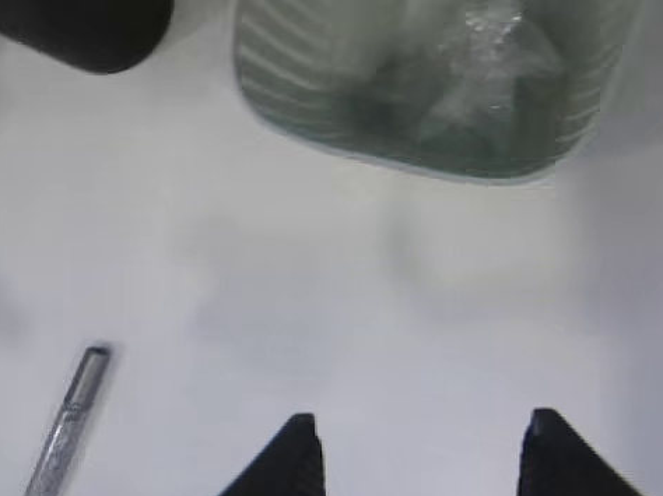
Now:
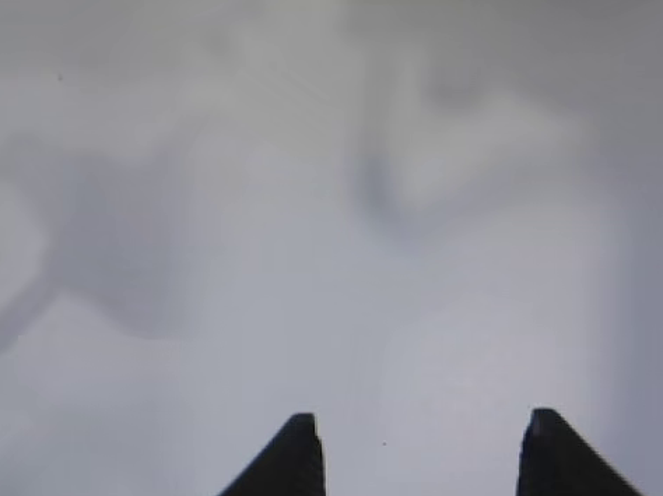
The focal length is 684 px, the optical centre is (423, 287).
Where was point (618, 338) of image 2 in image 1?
[654, 474]
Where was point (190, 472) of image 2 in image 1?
out of view
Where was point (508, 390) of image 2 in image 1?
out of view
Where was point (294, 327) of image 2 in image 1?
[371, 458]
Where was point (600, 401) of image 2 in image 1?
out of view
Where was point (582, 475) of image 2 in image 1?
on the gripper
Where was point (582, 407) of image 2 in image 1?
out of view
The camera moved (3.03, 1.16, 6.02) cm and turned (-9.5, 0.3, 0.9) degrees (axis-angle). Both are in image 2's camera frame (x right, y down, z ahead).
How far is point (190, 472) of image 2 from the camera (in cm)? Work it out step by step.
Same point in image 1: out of view, so can't triangulate
Depth ≈ 33.5 cm
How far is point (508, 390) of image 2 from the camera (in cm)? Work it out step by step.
Same point in image 1: out of view, so can't triangulate
Depth ≈ 30.2 cm
